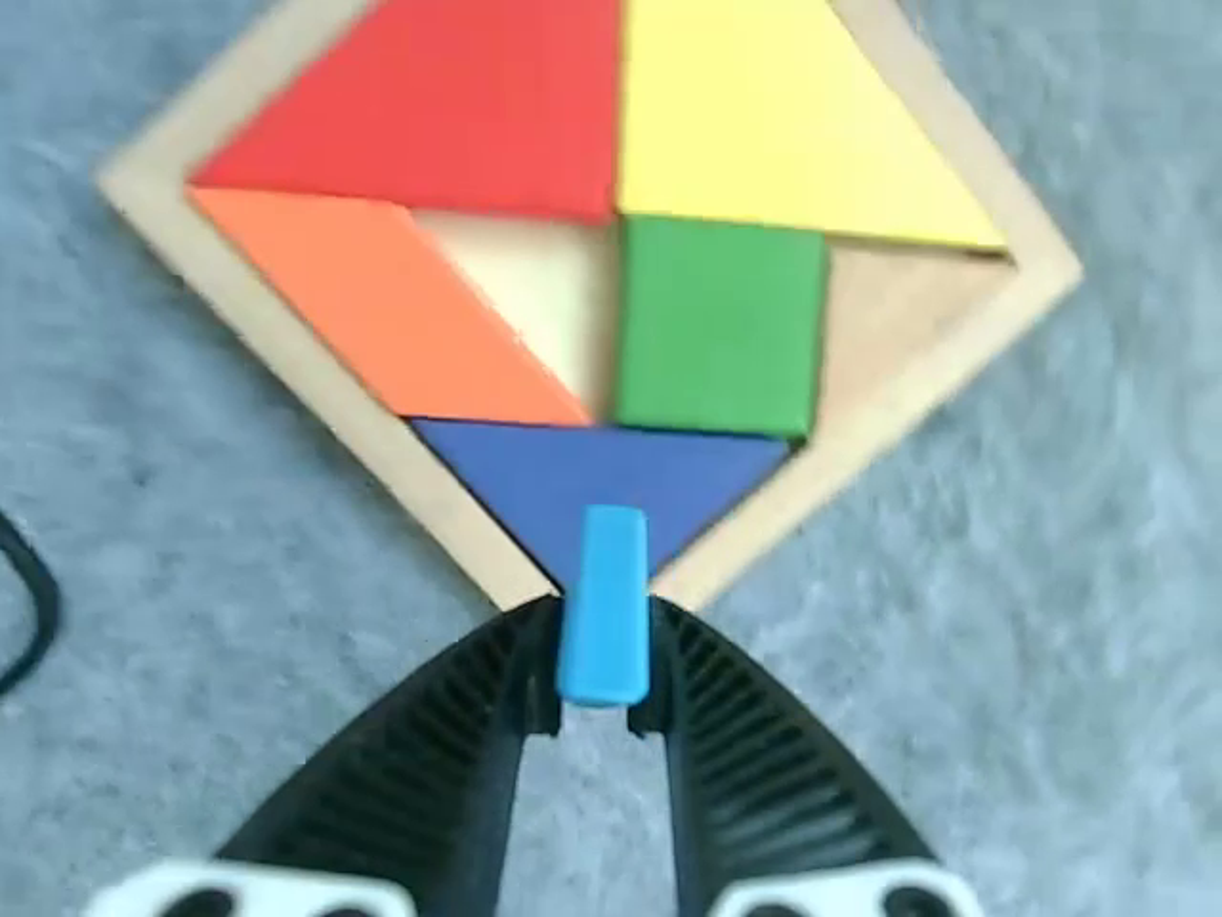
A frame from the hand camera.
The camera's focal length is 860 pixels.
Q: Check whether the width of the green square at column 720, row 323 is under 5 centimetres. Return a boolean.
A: True
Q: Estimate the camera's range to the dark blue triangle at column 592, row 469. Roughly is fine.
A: Approximately 15 centimetres
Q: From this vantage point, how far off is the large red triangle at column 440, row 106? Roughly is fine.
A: Approximately 14 centimetres
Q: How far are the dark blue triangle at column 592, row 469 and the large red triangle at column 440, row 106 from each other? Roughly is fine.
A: Approximately 6 centimetres
